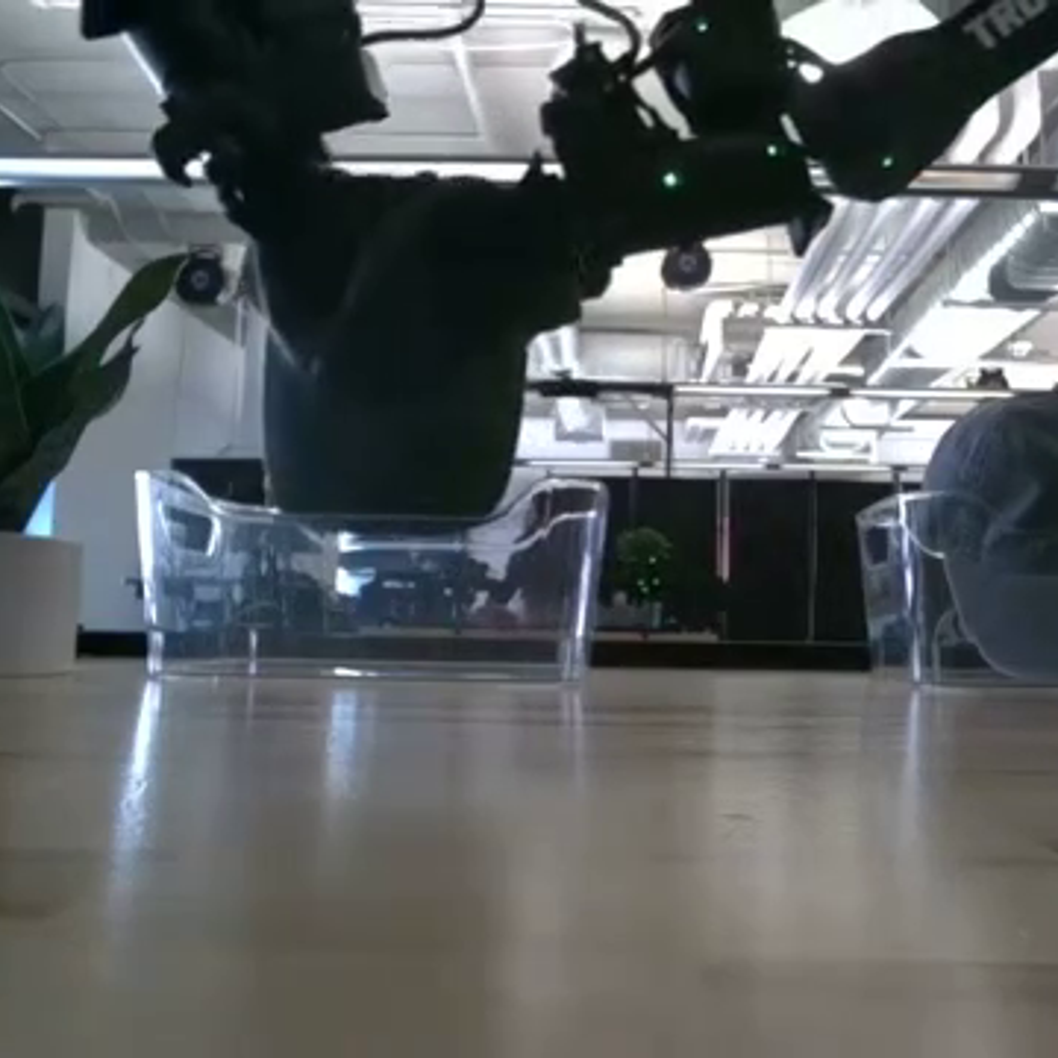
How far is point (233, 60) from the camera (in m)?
0.54
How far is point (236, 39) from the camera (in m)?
0.55
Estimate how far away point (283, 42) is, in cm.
58.1
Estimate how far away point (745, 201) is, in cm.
53.6
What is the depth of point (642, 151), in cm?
53.6
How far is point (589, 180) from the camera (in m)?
0.46
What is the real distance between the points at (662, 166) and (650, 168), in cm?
0.7
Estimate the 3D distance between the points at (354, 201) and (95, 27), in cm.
16.9
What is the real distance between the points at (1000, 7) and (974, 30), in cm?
1.6
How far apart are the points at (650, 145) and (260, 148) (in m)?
0.22
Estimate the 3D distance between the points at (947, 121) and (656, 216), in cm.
16.3
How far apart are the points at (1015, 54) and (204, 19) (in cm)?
44.1
